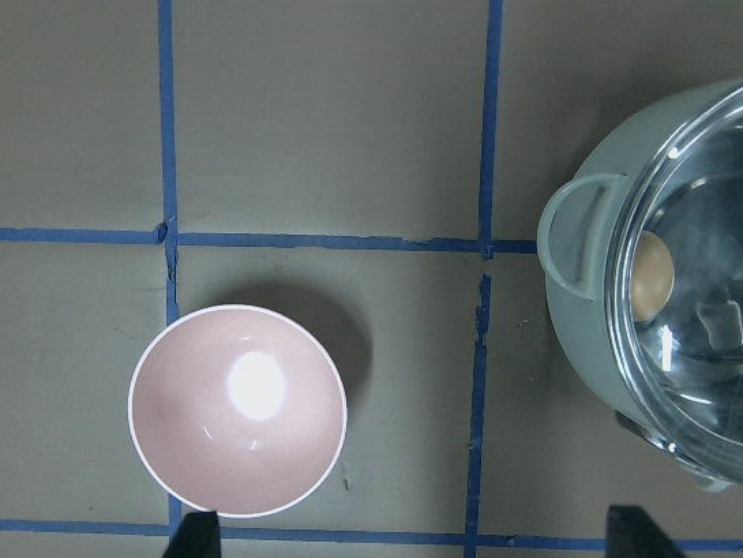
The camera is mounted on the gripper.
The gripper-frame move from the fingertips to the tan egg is 17.0 centimetres right, 3.8 centimetres up and 24.8 centimetres forward.
